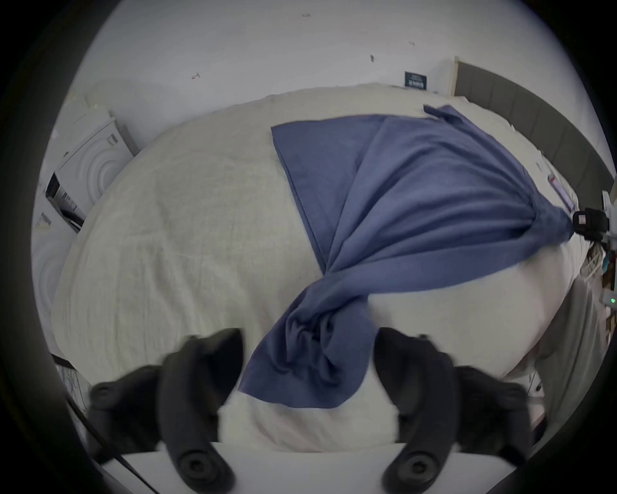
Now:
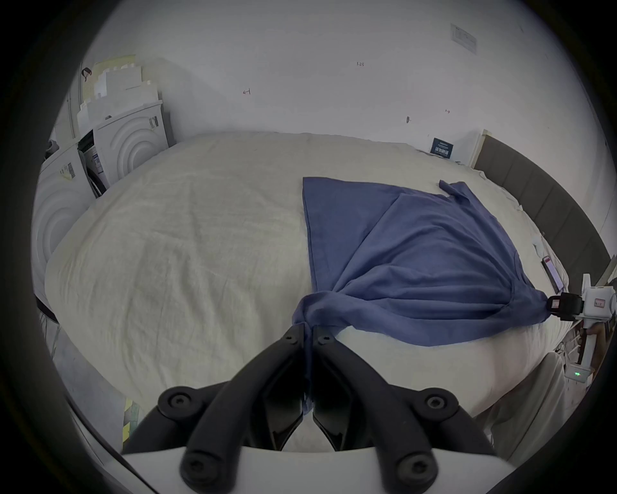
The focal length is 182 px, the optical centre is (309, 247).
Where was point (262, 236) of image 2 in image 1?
[235, 197]
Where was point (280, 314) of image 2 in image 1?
[273, 281]
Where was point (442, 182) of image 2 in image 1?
[426, 107]
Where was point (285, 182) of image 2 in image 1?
[252, 138]
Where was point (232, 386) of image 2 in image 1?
on the gripper
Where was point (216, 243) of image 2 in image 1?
[186, 223]
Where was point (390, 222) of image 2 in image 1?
[383, 145]
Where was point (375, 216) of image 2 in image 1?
[364, 144]
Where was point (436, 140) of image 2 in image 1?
[407, 74]
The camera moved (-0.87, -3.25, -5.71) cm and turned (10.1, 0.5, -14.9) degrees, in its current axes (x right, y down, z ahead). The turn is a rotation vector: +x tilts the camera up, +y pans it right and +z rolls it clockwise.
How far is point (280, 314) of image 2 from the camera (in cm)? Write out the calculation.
Same point in image 1: (273, 281)
Lens distortion: small
Corrected for the turn = (273, 281) rotated by (-10.1, -0.5, 14.9) degrees = (258, 304)
Shift in x = 258 - 280 = -22 px
Pixels from centre = 258 - 309 = -51 px
Depth = (focal length × move right - pixels from centre × move ahead) / shift = (182 × (-0.87) - (-51) × (-5.71)) / (-22) = (-158.34 - 291.21) / (-22) = -449.55 / (-22) = 20.4 cm
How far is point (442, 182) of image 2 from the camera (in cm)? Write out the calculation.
Same point in image 1: (426, 107)
Lens distortion: too large to triangulate
Depth by eye ≈ 48.4 cm
